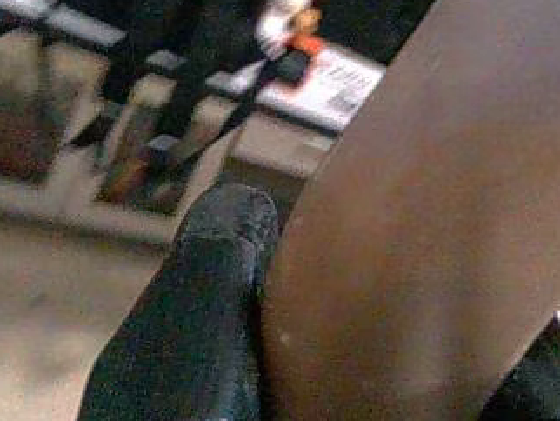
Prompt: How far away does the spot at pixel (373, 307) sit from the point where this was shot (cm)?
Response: 6.1 centimeters.

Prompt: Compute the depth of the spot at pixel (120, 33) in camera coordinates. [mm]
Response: 873 millimeters.

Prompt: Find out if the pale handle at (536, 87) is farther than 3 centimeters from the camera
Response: Yes.

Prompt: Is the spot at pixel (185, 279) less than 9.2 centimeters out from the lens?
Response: Yes.

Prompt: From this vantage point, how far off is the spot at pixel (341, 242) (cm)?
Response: 6.1 centimeters.

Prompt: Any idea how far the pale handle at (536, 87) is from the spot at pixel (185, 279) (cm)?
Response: 3.4 centimeters.

